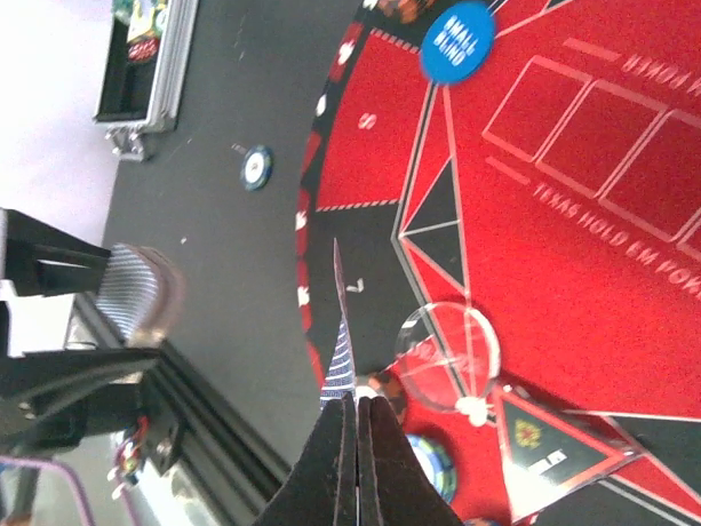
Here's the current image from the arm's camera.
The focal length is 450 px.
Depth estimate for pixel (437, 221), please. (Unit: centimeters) Its depth is about 26.9 cm.
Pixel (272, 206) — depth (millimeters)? About 383 mm from the camera.
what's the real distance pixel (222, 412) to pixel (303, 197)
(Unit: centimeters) Roughly 21.5 cm.
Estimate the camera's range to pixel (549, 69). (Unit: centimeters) 23.1 cm, roughly.
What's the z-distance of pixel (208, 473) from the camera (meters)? I'd say 0.409 m.
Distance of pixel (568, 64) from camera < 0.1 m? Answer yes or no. No.
